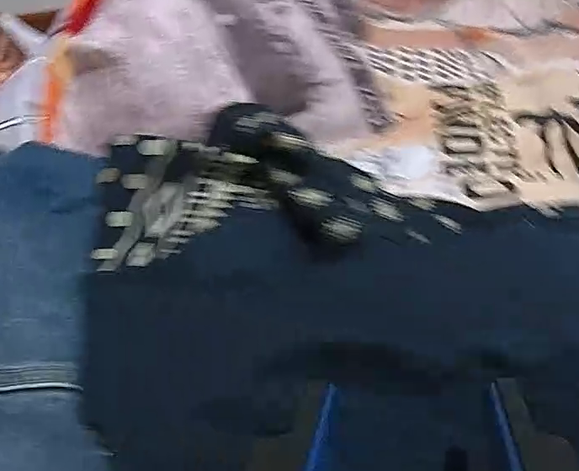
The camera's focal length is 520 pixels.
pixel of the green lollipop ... Green lollipop not found
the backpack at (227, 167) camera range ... Not found
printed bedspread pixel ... (498, 93)
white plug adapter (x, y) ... White plug adapter not found
